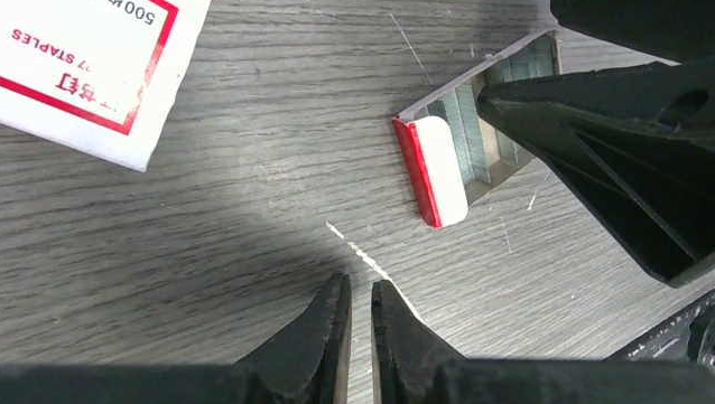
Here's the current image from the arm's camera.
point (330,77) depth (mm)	132
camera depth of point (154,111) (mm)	97
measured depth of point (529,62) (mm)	170
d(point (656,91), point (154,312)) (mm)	125
